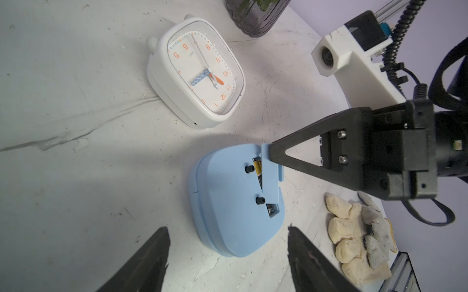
would 50 mm of forward travel leave the gripper short of the white clock
=> Yes
From the jaws, how far left or right is the light blue alarm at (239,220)? Tell me briefly.
=> Probably 8 mm right.
Before grasping, in my camera's picture, do I need to go up or down to point straight at the white clock? Tell me briefly.
=> That's a move up.
How far forward until the jaws are level with the light blue alarm? Tell me briefly.
=> The light blue alarm is 35 mm ahead.
Give the lateral move that would center the gripper on the white clock. Tell me briefly.
=> Approximately 36 mm left.
